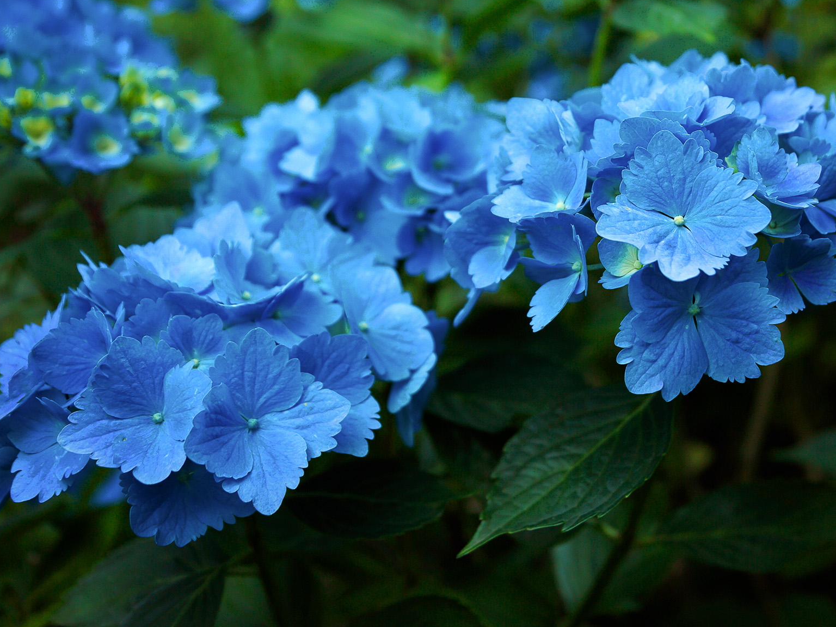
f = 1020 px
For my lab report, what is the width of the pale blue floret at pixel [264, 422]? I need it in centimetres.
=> 4.7 cm
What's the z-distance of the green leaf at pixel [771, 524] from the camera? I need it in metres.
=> 0.365 m
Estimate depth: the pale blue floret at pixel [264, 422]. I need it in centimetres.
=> 29.5 cm
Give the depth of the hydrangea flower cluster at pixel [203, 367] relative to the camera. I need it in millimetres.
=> 301 mm
